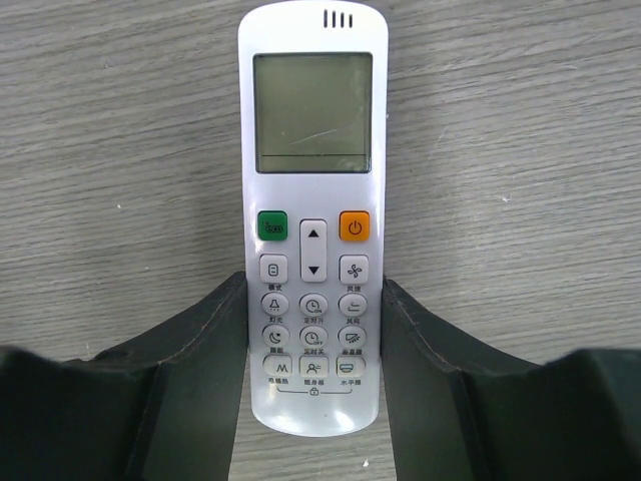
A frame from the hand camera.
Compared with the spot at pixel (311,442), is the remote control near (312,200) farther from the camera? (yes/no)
No.

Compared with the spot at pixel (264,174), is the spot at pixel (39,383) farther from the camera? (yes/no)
No.

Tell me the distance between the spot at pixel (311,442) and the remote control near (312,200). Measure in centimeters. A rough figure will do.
11 cm.

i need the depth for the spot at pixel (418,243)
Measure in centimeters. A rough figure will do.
15 cm.

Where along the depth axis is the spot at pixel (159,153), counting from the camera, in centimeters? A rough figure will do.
15 cm.

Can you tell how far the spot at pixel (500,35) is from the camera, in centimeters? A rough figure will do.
13 cm.

